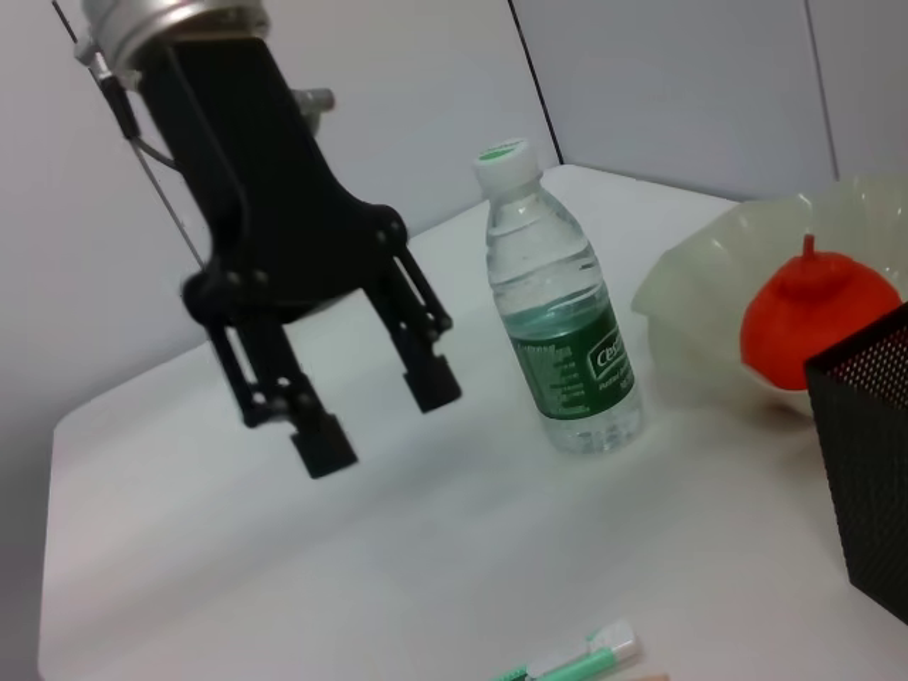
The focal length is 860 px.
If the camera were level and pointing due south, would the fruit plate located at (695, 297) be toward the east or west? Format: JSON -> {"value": "west"}
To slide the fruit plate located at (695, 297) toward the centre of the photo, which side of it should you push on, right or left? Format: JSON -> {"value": "right"}
